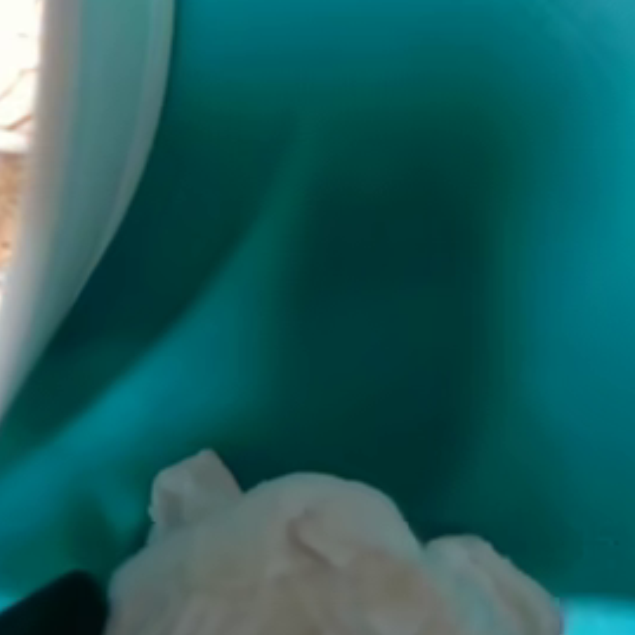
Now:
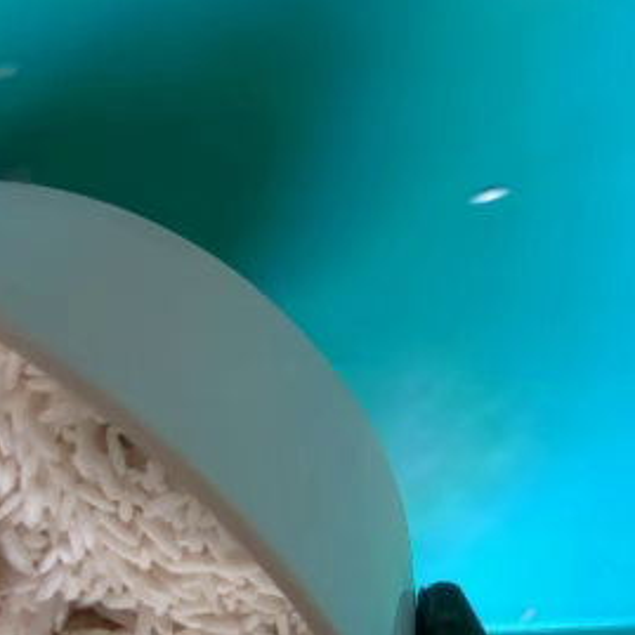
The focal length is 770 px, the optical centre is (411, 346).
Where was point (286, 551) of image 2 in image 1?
moved
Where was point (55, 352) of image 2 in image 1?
moved
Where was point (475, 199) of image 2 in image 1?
out of view
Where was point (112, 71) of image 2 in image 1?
out of view
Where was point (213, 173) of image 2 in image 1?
out of view
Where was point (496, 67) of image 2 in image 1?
out of view
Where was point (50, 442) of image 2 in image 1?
out of view
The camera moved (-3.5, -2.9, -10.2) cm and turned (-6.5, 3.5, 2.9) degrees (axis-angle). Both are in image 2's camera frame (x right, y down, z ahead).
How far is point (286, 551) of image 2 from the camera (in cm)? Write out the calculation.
Same point in image 1: it moved, so can't triangulate
Depth ≈ 6.7 cm
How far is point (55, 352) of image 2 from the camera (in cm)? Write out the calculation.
Same point in image 1: it moved, so can't triangulate
Depth ≈ 6.1 cm
